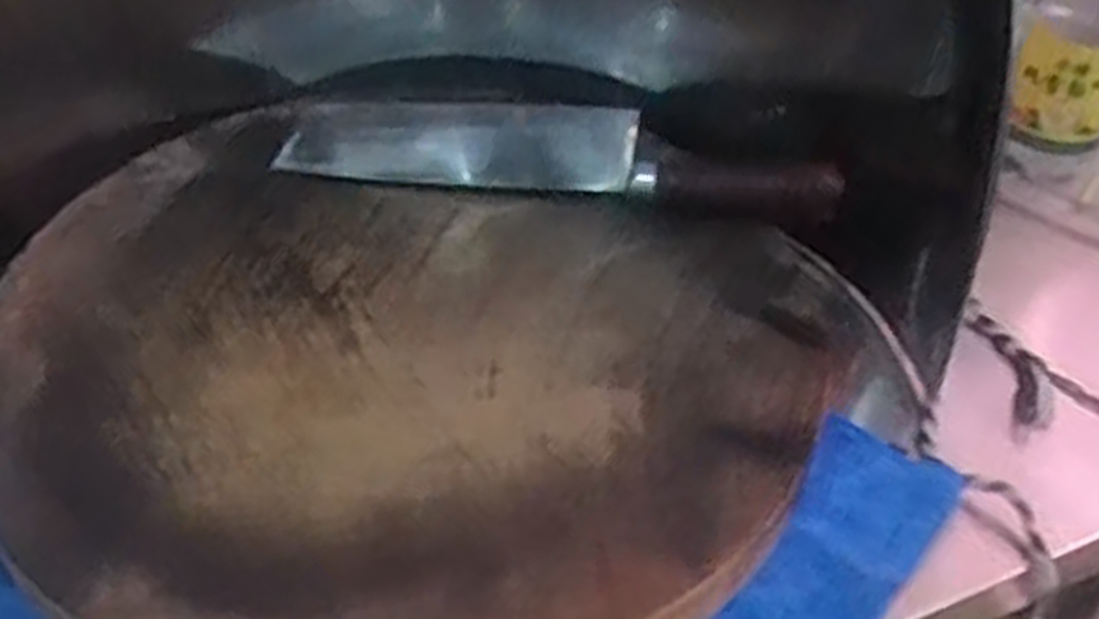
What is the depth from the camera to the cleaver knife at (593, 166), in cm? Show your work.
Edge pixels: (297, 126), (842, 177)
Actual span across the line of sight ≈ 28.2 cm
Span in pixels = √((842 − 297)² + (177 − 126)²) = 547 px
Focal length ≈ 1120 px
Distance = focal length × actual span / span in pixels = 1120 × 28.2 / 547 = 57.7 cm
